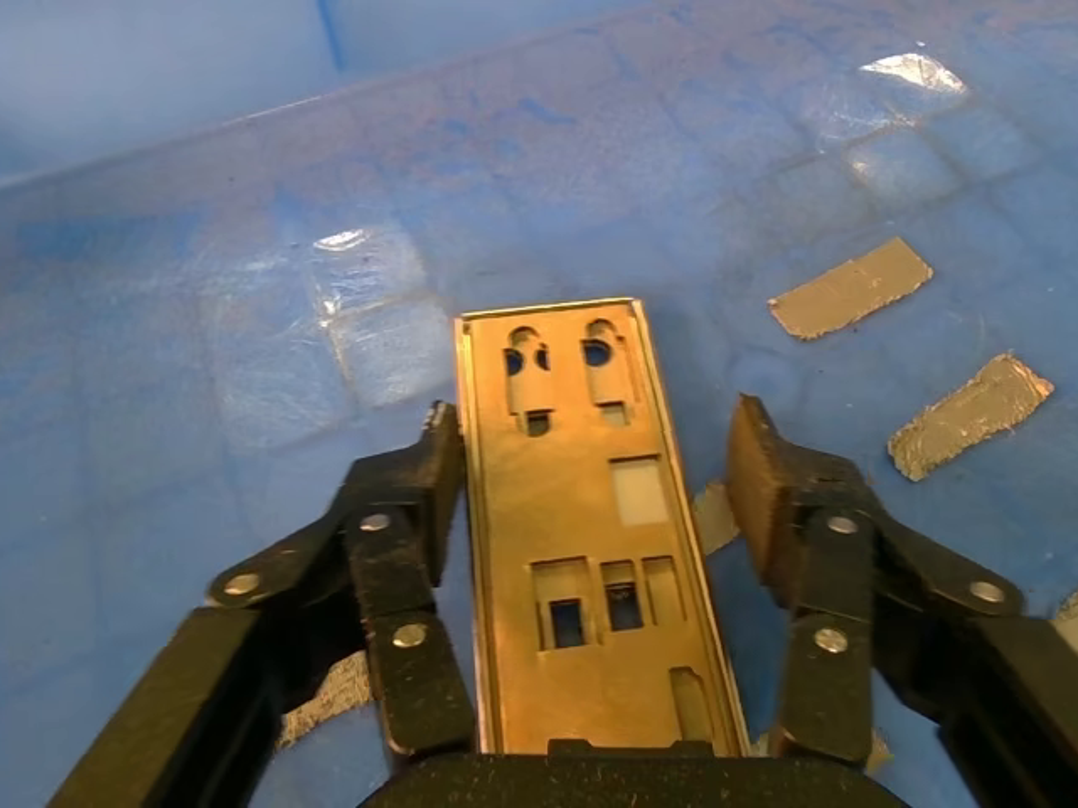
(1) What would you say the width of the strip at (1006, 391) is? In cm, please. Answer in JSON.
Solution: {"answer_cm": 1.4}
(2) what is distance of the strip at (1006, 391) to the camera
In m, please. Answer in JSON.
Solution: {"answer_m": 0.187}
